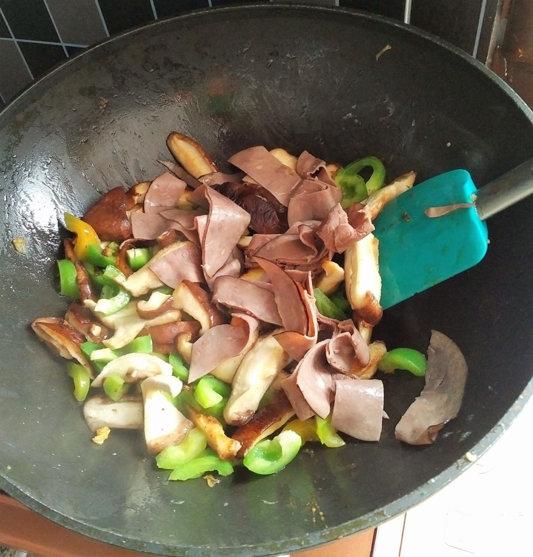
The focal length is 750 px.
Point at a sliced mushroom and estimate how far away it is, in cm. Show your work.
Location: (254, 378)
Edge pixels: (230, 424), (281, 330)
Apparent span = √((281 − 230)² + (424 − 330)²) = 107 px
Physical span ≈ 7.1 cm
Depth = focal length × physical span / apparent span = 750 × 7.1 / 107 = 49.8 cm
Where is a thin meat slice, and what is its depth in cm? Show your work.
Location: (436, 393)
Edge pixels: (416, 444), (454, 343)
Apparent span = √((454 − 416)² + (444 − 343)²) = 108 px
Physical span ≈ 6.8 cm
Depth = focal length × physical span / apparent span = 750 × 6.8 / 108 = 47.2 cm
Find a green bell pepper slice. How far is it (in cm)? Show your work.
Location: (202, 466)
Edge pixels: (168, 476), (230, 462)
Apparent span = √((230 − 168)² + (476 − 462)²) = 64 px
Physical span ≈ 3.9 cm
Depth = focal length × physical span / apparent span = 750 × 3.9 / 64 = 45.7 cm
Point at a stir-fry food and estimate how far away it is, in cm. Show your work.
Location: (239, 313)
Edge pixels: (62, 283), (460, 353)
Apparent span = √((460 − 62)² + (353 − 283)²) = 404 px
Physical span ≈ 27.9 cm
Depth = focal length × physical span / apparent span = 750 × 27.9 / 404 = 51.8 cm
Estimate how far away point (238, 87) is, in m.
0.566
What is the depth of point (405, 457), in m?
0.449
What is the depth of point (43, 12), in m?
0.599
